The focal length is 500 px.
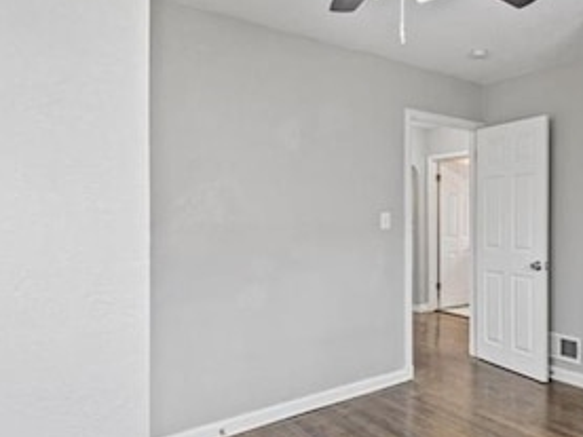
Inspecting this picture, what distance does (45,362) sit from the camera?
1.72m

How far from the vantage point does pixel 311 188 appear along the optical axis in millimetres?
3412

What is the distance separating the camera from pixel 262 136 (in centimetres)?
327

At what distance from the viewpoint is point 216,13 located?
3.15 metres

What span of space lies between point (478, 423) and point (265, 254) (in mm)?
1684

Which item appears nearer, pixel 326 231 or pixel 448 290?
pixel 326 231

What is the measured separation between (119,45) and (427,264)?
537cm

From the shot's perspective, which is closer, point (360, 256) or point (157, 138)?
point (157, 138)

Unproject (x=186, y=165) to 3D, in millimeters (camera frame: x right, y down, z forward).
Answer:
(-507, -283, 3058)

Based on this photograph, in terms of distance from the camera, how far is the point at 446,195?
6591 millimetres

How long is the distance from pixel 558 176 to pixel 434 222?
3045 mm

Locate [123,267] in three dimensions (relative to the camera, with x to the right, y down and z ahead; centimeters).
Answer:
(-49, 16, 180)

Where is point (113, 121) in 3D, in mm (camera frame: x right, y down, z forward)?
(-509, -298, 1812)

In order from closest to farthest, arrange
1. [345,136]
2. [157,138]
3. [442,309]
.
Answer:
[157,138]
[345,136]
[442,309]

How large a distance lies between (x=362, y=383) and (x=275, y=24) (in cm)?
243

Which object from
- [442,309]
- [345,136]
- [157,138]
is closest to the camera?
[157,138]

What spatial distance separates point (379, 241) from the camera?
3.64m

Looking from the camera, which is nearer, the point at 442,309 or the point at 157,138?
the point at 157,138

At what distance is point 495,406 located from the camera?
303 centimetres

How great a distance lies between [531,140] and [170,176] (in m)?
2.55

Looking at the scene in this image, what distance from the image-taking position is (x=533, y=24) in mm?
2764

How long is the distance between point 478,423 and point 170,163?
7.64 ft

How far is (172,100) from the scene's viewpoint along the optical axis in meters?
3.03
